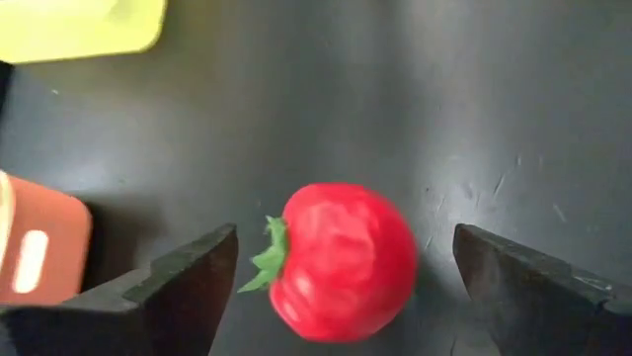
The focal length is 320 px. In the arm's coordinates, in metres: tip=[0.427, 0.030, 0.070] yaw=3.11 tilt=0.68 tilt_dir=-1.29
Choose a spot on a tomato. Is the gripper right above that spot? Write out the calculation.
Tomato: at (337, 263)
Where the gripper would land: (352, 239)
Offset right in the picture ≈ -0.006 m
Offset up in the picture ≈ -0.008 m
Picture right, in the arm's axes = (cos(yaw), sin(yaw)) = (cos(3.11), sin(3.11)) = (-1.000, 0.032)
Picture up, in the arm's axes = (-sin(yaw), cos(yaw)) = (-0.032, -1.000)
Move = offset right × picture right + offset up × picture up = -0.006 × (-1.000, 0.032) + (-0.008) × (-0.032, -1.000) = (0.006, 0.008) m
New position = tip + move = (0.427, 0.030) + (0.006, 0.008) = (0.433, 0.038) m
Distance to move = √(0.006² + 0.008²) = 0.010 m
Lined up (within 0.02 m)? 0.010 < 0.02, so yes
